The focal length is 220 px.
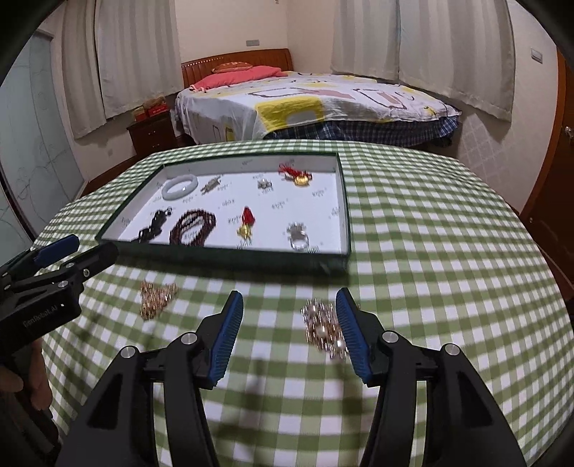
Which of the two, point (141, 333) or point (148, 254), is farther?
point (148, 254)

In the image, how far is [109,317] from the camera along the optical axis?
0.174 meters

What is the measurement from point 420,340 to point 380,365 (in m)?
0.122

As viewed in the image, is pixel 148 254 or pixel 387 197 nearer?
pixel 148 254

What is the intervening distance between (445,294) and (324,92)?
791mm

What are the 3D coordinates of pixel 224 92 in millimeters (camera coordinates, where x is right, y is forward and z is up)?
(-410, 1101, 924)

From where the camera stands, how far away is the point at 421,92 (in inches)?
41.83

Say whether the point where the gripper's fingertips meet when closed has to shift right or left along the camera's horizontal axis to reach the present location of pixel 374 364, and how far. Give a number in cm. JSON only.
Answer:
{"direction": "right", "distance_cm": 2.9}

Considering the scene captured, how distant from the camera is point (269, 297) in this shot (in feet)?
0.633

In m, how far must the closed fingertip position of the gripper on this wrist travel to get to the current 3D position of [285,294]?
0.067

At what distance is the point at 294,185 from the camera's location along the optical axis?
318 mm

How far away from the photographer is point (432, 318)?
0.160 meters

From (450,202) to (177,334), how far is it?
1.324ft

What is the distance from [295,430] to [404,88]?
1740mm

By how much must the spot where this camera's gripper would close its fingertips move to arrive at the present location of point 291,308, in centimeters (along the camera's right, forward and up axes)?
(0.0, 5.5, -2.1)

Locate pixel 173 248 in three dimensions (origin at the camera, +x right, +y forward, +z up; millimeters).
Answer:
(-116, 198, -7)

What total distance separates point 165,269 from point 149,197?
195mm

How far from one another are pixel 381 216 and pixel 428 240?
6.7 centimetres

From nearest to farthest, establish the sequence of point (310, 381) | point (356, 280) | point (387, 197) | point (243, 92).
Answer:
point (310, 381)
point (356, 280)
point (387, 197)
point (243, 92)

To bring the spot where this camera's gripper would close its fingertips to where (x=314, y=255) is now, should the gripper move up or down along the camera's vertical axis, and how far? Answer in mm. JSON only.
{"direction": "up", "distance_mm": 25}

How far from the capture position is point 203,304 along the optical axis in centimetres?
18.9

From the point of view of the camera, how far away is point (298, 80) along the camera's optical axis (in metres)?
1.232

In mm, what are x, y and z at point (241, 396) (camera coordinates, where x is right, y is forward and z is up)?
(-36, 130, -115)

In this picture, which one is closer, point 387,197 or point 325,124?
point 387,197

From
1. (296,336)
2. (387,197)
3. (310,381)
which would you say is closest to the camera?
(310,381)

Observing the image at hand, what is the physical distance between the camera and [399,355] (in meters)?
0.063

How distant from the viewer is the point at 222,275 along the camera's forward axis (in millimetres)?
213
